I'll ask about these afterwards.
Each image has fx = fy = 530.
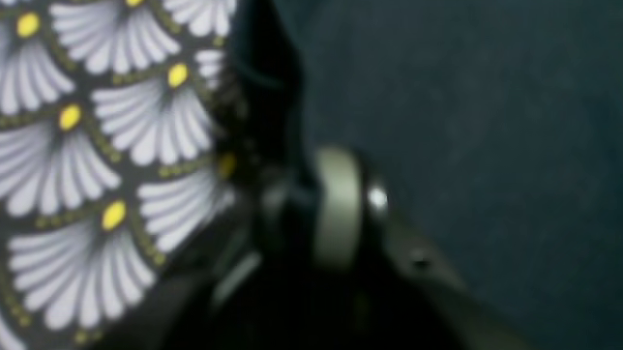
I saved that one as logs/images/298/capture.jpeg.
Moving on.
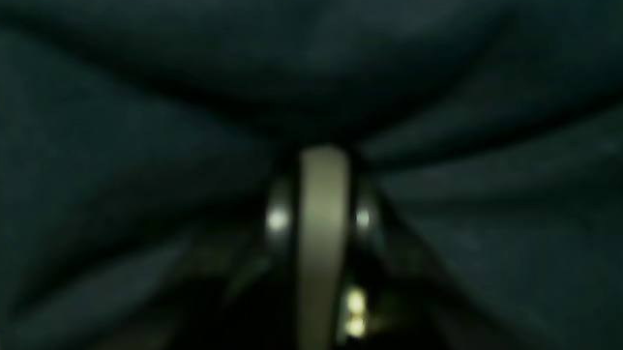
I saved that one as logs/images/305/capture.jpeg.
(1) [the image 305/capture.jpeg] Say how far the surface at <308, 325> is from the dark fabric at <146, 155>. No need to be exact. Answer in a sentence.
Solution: The distance from the surface at <308, 325> to the dark fabric at <146, 155> is 5 centimetres.
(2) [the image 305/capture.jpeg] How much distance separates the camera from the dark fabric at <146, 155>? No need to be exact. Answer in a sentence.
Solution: In camera coordinates, the dark fabric at <146, 155> has a depth of 11 centimetres.
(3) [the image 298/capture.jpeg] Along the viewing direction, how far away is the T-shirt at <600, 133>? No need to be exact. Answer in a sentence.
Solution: The depth at the T-shirt at <600, 133> is 13 centimetres.
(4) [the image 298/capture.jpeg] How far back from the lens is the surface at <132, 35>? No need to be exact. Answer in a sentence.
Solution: The surface at <132, 35> sits 13 centimetres from the camera.
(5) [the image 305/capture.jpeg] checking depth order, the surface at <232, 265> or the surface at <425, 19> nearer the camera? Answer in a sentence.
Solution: In the comparison between the surface at <232, 265> and the surface at <425, 19>, the closer to the camera is the surface at <232, 265>.
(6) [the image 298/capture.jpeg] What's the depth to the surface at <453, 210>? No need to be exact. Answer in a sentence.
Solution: The surface at <453, 210> appears at a camera distance of 12 centimetres.
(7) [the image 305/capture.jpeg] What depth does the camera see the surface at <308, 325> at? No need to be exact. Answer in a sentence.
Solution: The surface at <308, 325> sits 10 centimetres from the camera.
